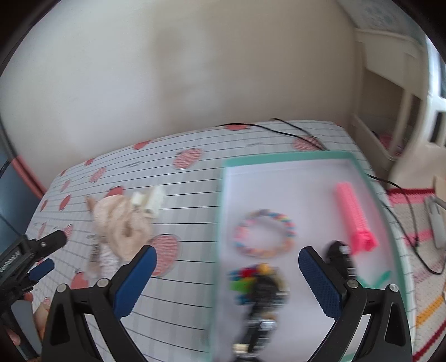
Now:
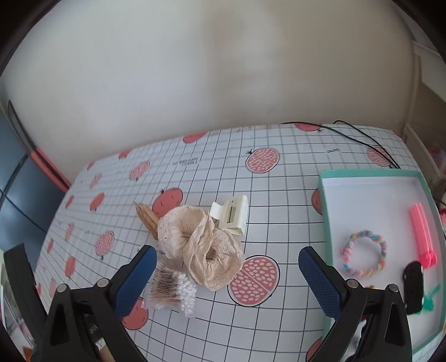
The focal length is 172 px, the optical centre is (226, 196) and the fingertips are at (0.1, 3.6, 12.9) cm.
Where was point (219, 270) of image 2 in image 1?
[134, 245]
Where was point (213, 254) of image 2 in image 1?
[131, 232]
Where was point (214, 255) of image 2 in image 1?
[131, 232]
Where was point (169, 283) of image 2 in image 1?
[96, 253]
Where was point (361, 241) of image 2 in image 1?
[262, 220]
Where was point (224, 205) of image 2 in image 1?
[146, 194]
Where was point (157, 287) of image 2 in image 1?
[90, 259]
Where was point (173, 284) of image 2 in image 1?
[98, 253]
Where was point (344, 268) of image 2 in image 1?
[235, 245]
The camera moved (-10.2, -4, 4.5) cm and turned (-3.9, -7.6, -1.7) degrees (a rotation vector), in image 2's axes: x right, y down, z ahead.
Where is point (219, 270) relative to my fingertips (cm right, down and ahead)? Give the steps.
Same point in image 1: (134, 245)
Lens distortion: too large to triangulate
Depth ≈ 20.5 cm
Right of the camera ≈ -0.9 cm
Down from the camera ≈ 9.4 cm
Offset = (right, down, depth) - fingertips = (-0.9, 9.4, 20.5) - (0.1, 3.6, 12.9) = (-1.0, 5.8, 7.6) cm
Would closing now pinch that exact spot? no
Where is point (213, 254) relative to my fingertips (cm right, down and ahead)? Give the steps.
Same point in image 1: (131, 232)
Lens distortion: too large to triangulate
Depth ≈ 21.4 cm
Right of the camera ≈ -1.7 cm
Down from the camera ≈ 7.6 cm
Offset = (right, down, depth) - fingertips = (-1.7, 7.6, 21.4) - (0.1, 3.6, 12.9) = (-1.8, 4.0, 8.5) cm
Would closing now pinch that exact spot? no
